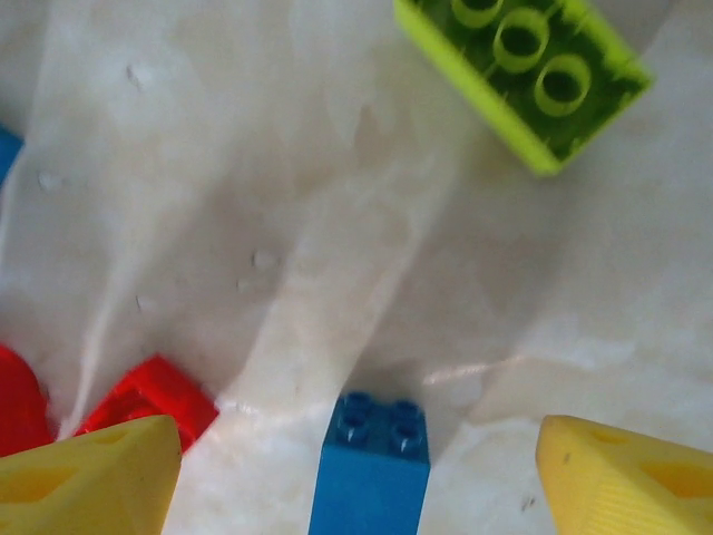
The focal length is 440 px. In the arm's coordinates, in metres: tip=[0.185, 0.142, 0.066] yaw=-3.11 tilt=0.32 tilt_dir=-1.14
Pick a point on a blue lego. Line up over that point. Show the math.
Blue lego: pixel (374, 465)
Spot straight below the gripper: (380, 347)
Offset right in the picture ≈ 0.001 m
Offset up in the picture ≈ -0.025 m
Picture right, in the arm's axes = (cos(yaw), sin(yaw)) = (cos(-3.11), sin(-3.11)) = (-1.000, -0.032)
Picture up, in the arm's axes = (-sin(yaw), cos(yaw)) = (0.032, -1.000)
Move = offset right × picture right + offset up × picture up = 0.001 × (-1.000, -0.032) + (-0.025) × (0.032, -1.000) = (-0.002, 0.025) m
Target = tip + move = (0.185, 0.142) + (-0.002, 0.025) = (0.183, 0.167) m
Length of the move = √((-0.002)² + 0.025²) = 0.025 m
Lined up before the move (within 0.02 m)? 0.025 ≥ 0.02, so no
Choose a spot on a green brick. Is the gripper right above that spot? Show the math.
Green brick: pixel (543, 66)
Spot straight below the gripper: (380, 347)
Offset right in the picture ≈ 0.045 m
Offset up in the picture ≈ 0.085 m
Picture right, in the arm's axes = (cos(yaw), sin(yaw)) = (cos(-3.11), sin(-3.11)) = (-1.000, -0.032)
Picture up, in the arm's axes = (-sin(yaw), cos(yaw)) = (0.032, -1.000)
Move = offset right × picture right + offset up × picture up = 0.045 × (-1.000, -0.032) + 0.085 × (0.032, -1.000) = (-0.042, -0.086) m
Target = tip + move = (0.185, 0.142) + (-0.042, -0.086) = (0.143, 0.056) m
Length of the move = √((-0.042)² + (-0.086)²) = 0.096 m
Lined up (within 0.02 m)? 0.096 ≥ 0.02, so no
